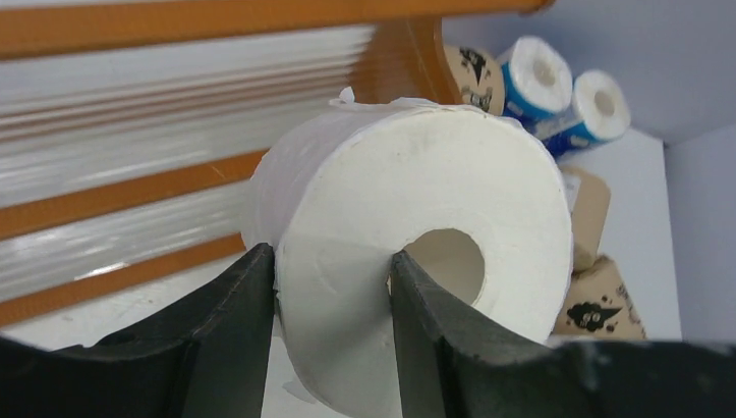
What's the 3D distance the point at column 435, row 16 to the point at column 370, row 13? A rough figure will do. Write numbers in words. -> Five centimetres.
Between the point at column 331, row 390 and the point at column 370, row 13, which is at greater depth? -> The point at column 370, row 13.
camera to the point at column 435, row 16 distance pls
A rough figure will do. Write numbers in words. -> Twenty-seven centimetres.
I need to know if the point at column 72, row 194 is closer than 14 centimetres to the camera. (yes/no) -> No.
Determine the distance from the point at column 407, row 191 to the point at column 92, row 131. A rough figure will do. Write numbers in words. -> Forty-three centimetres.
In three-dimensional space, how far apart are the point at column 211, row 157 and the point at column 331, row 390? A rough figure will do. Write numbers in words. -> Forty centimetres.
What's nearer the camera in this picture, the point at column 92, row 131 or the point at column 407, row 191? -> The point at column 407, row 191.
